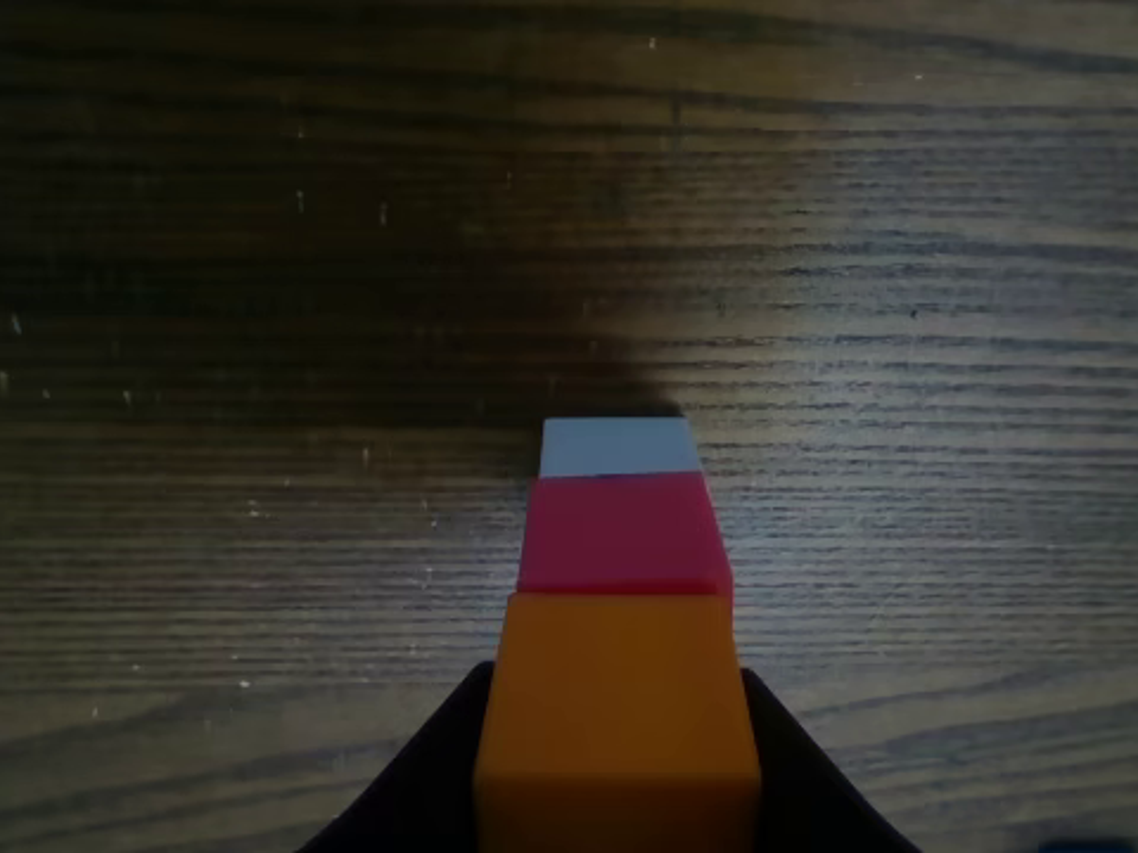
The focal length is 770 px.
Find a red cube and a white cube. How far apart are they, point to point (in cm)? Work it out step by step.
Red cube: pixel (622, 539), depth ≈ 10.0 cm
White cube: pixel (622, 446), depth ≈ 12.7 cm
Difference across the image ≈ 1.1 cm
Depth difference = 12.7 − 10.0 = 2.7 cm
Distance = √(difference across the image² + depth difference²) = √(1.1² + 2.7²) = 2.9 cm
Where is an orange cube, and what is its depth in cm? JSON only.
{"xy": [617, 700], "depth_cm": 7.6}
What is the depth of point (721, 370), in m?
0.136
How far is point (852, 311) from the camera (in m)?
0.133
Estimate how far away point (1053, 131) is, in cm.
12.3
